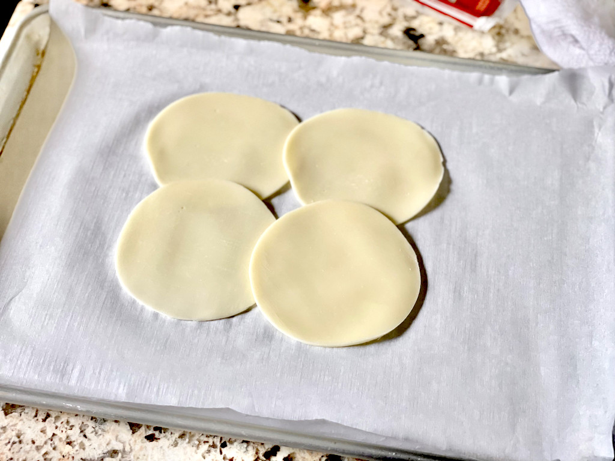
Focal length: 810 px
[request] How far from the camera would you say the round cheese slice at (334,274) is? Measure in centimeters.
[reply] 48.7 cm
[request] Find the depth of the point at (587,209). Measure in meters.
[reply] 0.521 m
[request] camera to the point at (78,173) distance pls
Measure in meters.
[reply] 0.519 m
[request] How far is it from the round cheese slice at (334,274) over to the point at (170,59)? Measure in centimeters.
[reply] 19.7 cm
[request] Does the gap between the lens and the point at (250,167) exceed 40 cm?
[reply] Yes
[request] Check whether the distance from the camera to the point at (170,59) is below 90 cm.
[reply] Yes
